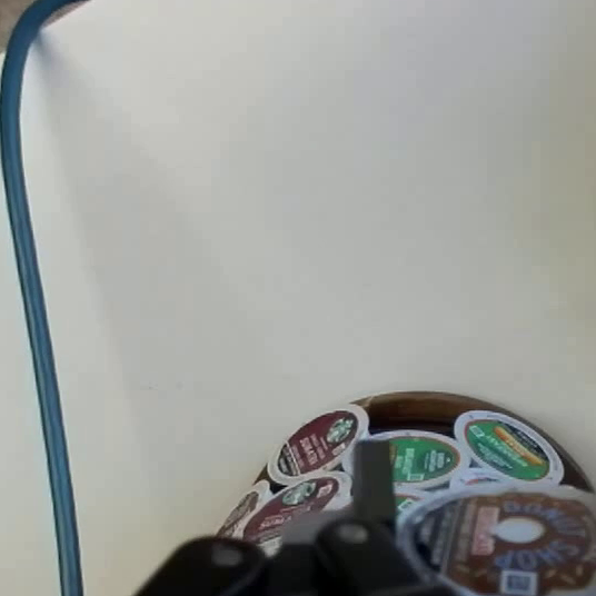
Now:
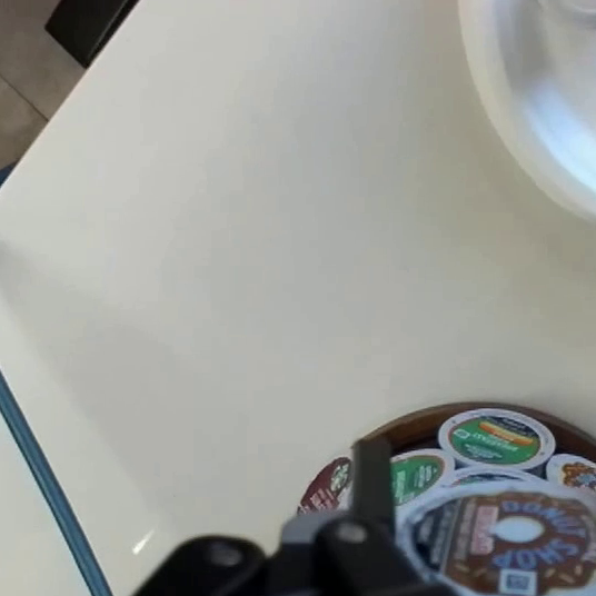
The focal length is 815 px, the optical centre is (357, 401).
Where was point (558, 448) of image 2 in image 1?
[565, 479]
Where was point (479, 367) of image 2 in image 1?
[506, 371]
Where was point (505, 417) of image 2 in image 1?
[519, 429]
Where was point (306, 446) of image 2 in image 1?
[311, 389]
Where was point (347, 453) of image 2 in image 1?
[352, 410]
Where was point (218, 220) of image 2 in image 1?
[307, 128]
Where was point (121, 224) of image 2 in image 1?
[205, 92]
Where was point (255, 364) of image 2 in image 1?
[287, 286]
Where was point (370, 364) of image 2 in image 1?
[402, 329]
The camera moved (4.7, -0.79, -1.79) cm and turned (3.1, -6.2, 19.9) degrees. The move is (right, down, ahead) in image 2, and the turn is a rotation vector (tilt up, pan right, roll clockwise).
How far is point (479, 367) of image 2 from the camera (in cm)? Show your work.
In image 1: (506, 371)
Lens distortion: small
Corrected for the turn = (506, 371) rotated by (-3.1, 6.2, -19.9) degrees = (585, 349)
Shift in x = 585 − 479 = 106 px
Pixels from centre = 585 − 357 = 228 px
Depth = (focal length × move right − pixels from centre × move ahead) ÷ shift = (815 × 4.7 − 228 × (-1.79)) ÷ 106 = (3830.5 − (-408.12)) ÷ 106 = 4238.62 ÷ 106 = 40.0 cm
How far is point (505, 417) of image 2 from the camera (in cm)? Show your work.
In image 1: (519, 429)
Lens distortion: small
Corrected for the turn = (519, 429) rotated by (-3.1, 6.2, -19.9) degrees = (619, 400)
Shift in x = 619 − 505 = 114 px
Pixels from centre = 619 − 357 = 262 px
Depth = (focal length × move right − pixels from centre × move ahead) ÷ shift = (815 × 4.7 − 262 × (-1.79)) ÷ 114 = (3830.5 − (-468.98)) ÷ 114 = 4299.48 ÷ 114 = 37.7 cm
